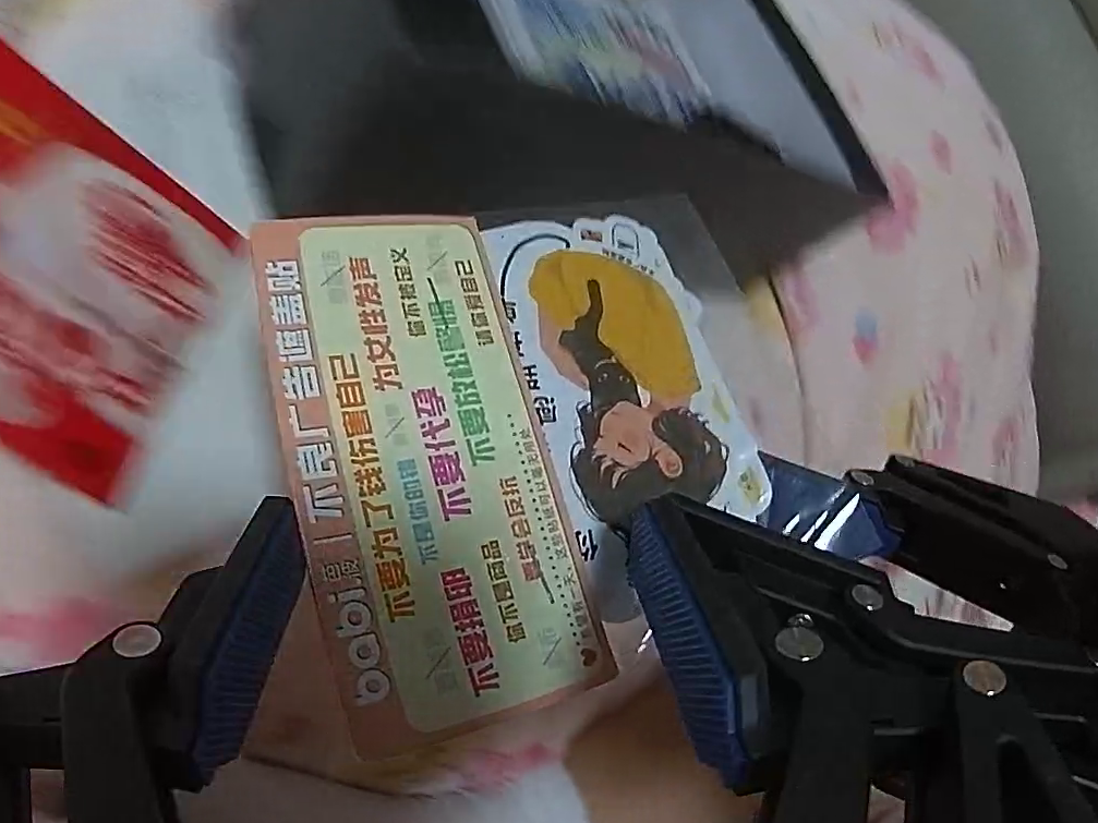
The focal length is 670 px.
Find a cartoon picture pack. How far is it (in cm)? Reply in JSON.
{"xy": [446, 581], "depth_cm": 11.1}
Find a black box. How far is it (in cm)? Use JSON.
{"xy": [386, 94], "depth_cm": 14.3}
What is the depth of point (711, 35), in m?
0.367
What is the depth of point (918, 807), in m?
0.050
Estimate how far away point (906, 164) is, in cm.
40.4
